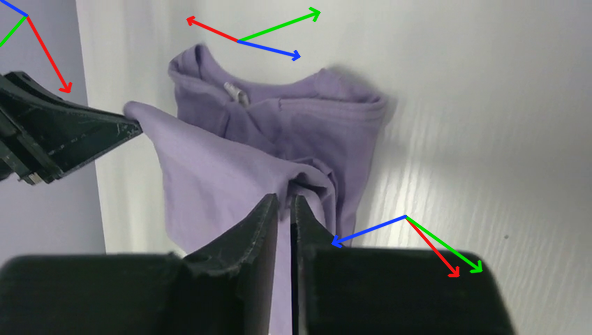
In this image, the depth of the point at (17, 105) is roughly 0.251 m.
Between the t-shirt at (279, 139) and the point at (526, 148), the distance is 0.163 m.
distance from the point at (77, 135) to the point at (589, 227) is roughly 0.371 m
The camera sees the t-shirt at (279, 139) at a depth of 0.249 m.
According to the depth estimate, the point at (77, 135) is 0.279 m from the camera.
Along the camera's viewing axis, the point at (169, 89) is 0.386 m out.
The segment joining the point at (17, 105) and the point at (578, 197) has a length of 0.388 m.
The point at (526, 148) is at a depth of 0.145 m.
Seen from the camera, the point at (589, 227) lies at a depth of 0.134 m.
